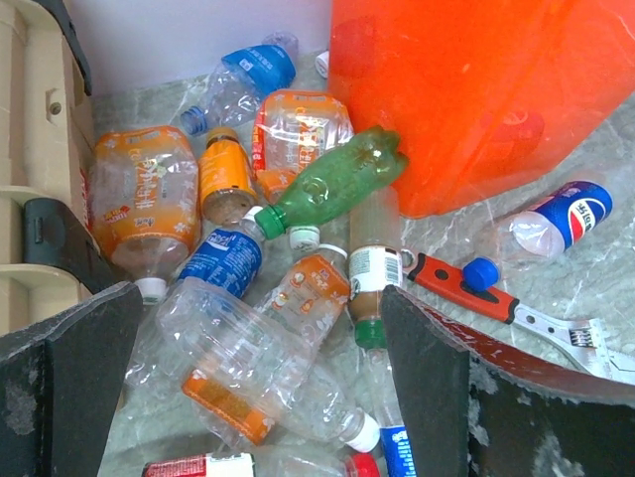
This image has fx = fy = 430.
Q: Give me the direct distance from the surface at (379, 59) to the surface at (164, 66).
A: Roughly 30.9 cm
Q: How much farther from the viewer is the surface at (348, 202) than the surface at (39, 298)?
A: Roughly 18.5 cm
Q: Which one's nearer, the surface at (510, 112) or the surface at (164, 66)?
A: The surface at (510, 112)
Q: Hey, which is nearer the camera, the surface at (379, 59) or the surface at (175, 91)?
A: The surface at (379, 59)
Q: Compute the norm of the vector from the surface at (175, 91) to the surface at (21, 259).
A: Roughly 41.4 cm
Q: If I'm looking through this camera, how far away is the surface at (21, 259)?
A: Roughly 23.3 cm
